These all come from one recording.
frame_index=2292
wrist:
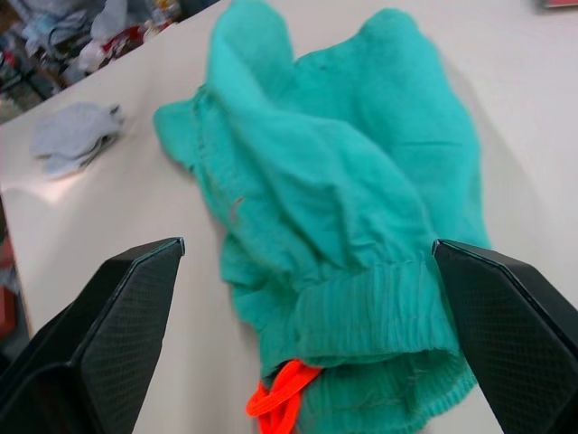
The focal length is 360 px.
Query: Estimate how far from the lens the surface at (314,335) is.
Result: 11.1 cm
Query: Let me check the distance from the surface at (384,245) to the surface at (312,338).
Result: 3.7 cm
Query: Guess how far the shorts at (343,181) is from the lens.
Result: 12.4 cm
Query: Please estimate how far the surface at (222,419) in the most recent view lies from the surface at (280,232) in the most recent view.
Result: 9.1 cm
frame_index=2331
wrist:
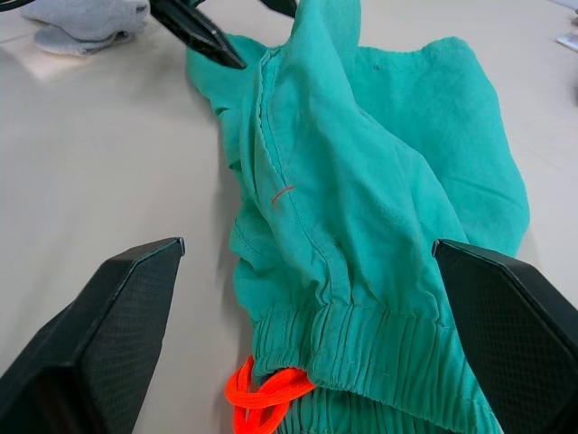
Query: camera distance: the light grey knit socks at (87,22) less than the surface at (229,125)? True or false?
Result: False
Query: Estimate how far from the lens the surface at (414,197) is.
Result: 13.8 cm
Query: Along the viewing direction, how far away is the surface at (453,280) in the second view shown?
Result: 9.1 cm
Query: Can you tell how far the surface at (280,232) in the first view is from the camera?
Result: 14.3 cm
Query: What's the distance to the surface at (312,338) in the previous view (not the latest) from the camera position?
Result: 11.2 cm
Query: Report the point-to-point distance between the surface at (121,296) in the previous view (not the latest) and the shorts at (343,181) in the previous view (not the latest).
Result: 8.2 cm
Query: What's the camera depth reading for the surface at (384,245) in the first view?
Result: 11.0 cm
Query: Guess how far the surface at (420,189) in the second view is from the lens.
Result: 14.1 cm
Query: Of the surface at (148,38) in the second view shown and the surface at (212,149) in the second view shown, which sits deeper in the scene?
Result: The surface at (148,38) in the second view shown
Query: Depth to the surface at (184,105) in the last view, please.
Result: 30.2 cm
